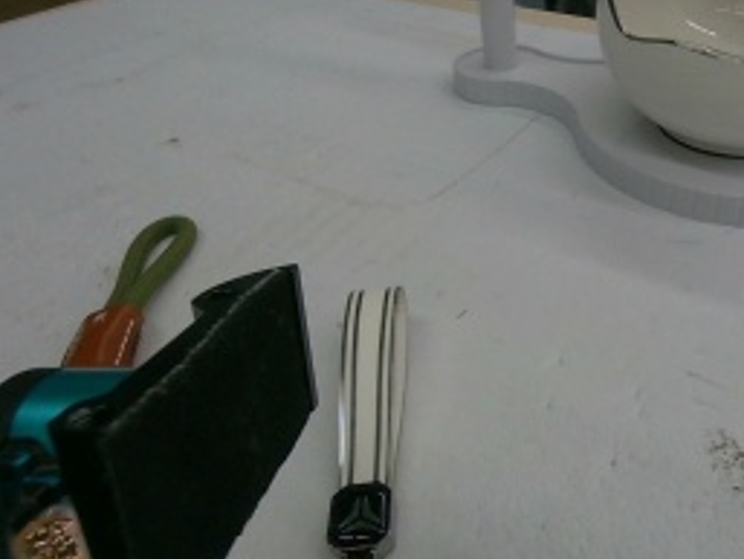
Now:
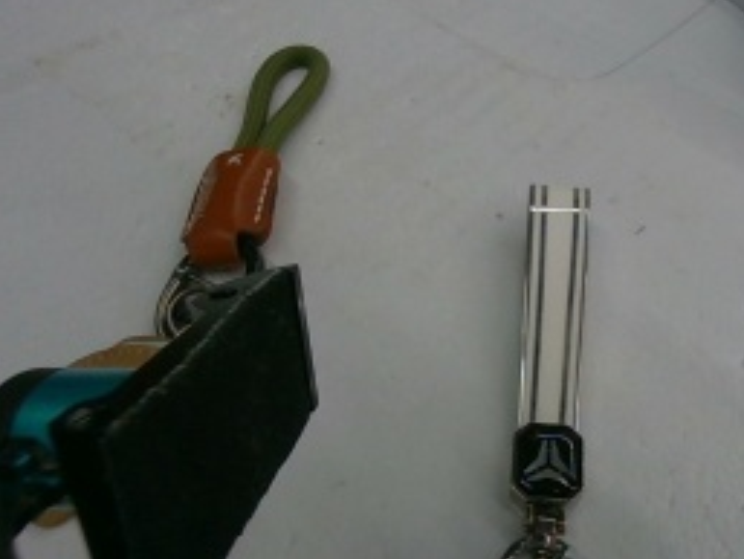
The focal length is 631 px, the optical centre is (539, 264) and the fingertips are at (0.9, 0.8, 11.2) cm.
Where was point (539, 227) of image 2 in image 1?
[353, 324]
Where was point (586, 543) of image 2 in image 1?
out of view
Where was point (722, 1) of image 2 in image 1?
[543, 117]
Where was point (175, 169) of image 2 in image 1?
[53, 338]
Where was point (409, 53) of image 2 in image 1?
[269, 207]
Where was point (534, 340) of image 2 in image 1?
[350, 415]
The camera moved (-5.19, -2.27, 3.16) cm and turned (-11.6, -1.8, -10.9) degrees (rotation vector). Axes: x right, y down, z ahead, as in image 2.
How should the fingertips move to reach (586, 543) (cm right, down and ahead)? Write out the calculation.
In image 1: out of view, so can't triangulate
Estimated depth ≈ 13.9 cm
Right of the camera = (x − centre x) × depth ÷ focal length = (586 − 539) × 13.9 ÷ 631 = 1.0 cm
Down from the camera = (y − centre y) × depth ÷ focal length = (543 − 264) × 13.9 ÷ 631 = 6.1 cm
From the fingertips = (right, down, depth) − fingertips = (1.0, 6.1, 13.9) − (0.9, 0.8, 11.2) = (0.1, 5.3, 2.7) cm
Between the fingers? no
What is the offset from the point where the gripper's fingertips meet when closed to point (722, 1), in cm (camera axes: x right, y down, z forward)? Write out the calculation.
In image 1: (543, 117)
Lens distortion: small
Corrected for the turn = (543, 117) rotated by (11.6, 1.8, 10.9) degrees = (606, -20)
Disparity in x = 606 − 722 = -116 px
Pixels from centre = 606 − 539 = 67 px
Depth = (focal length × move right − pixels from centre × move ahead) ÷ disparity = (631 × (-5.19) − 67 × 3.16) ÷ (-116) = (-3274.89 − 211.72) ÷ (-116) = -3486.61 ÷ (-116) = 30.1 cm
Right of the camera = (x − centre x) × depth ÷ focal length = (722 − 539) × 30.1 ÷ 631 = 8.7 cm
Down from the camera = (y − centre y) × depth ÷ focal length = (1 − 264) × 30.1 ÷ 631 = -12.5 cm
From the fingertips = (right, down, depth) − fingertips = (8.7, -12.5, 30.1) − (0.9, 0.8, 11.2) = (7.8, -13.3, 18.9) cm
Between the fingers? no
